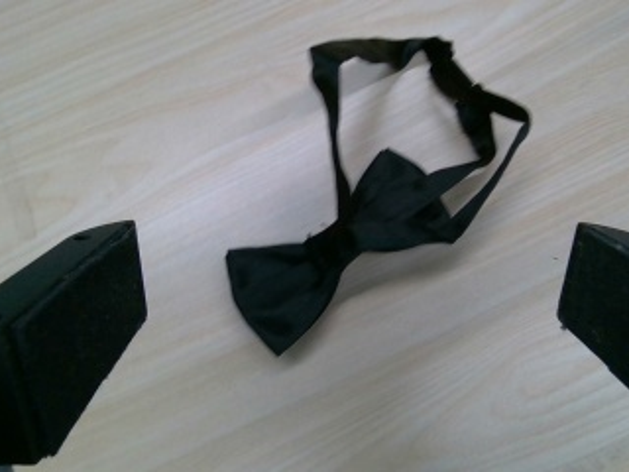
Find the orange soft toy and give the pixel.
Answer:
I can't see the orange soft toy here.
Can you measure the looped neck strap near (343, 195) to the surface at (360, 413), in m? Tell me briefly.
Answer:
Estimated: 0.094 m.
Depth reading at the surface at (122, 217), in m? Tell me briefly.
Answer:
0.209 m, roughly.
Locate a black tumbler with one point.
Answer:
The camera can't see the black tumbler from here.
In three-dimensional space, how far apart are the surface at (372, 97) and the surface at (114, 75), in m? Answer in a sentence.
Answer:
I get 0.138 m.
